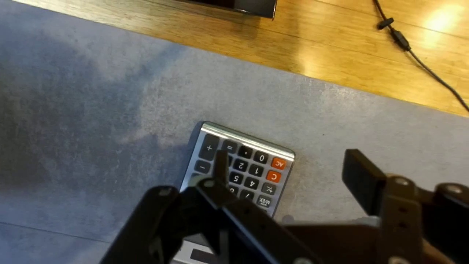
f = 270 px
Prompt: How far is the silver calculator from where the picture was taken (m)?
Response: 0.274 m.

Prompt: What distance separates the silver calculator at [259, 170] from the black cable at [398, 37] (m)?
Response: 1.046 m.

